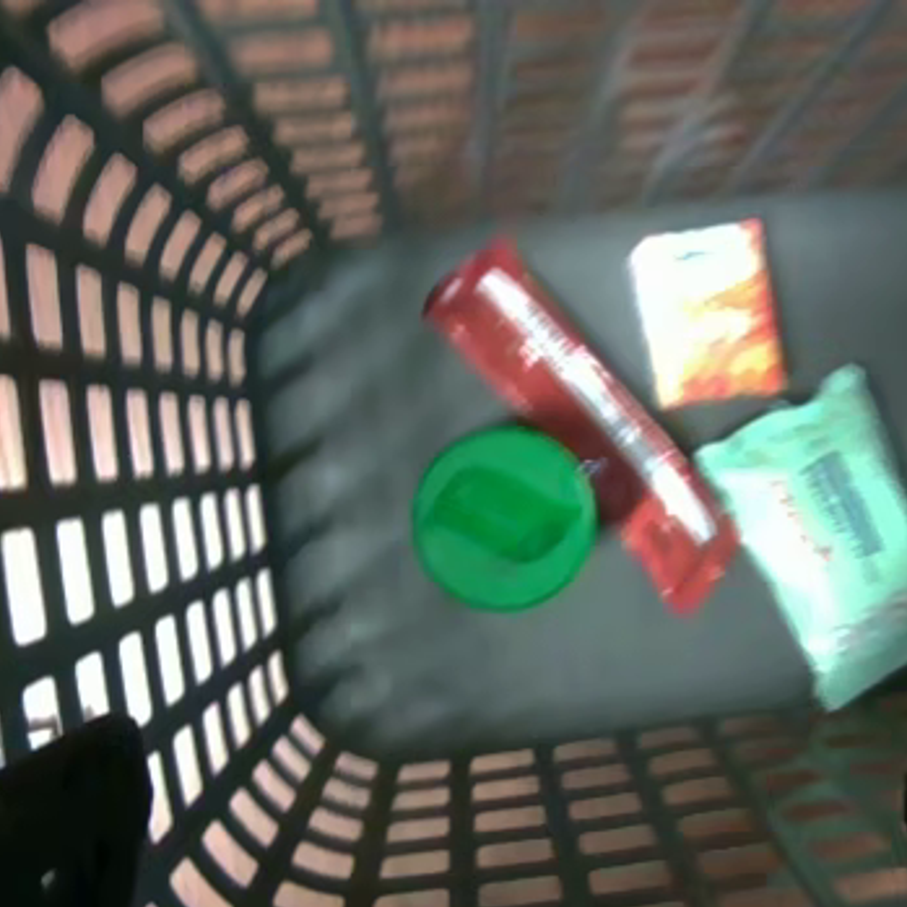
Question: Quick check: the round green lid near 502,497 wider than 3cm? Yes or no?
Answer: yes

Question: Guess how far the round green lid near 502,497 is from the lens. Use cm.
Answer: 29.8cm

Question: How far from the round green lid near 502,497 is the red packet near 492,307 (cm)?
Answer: 10.2cm

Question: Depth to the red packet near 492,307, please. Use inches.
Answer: 14.3in

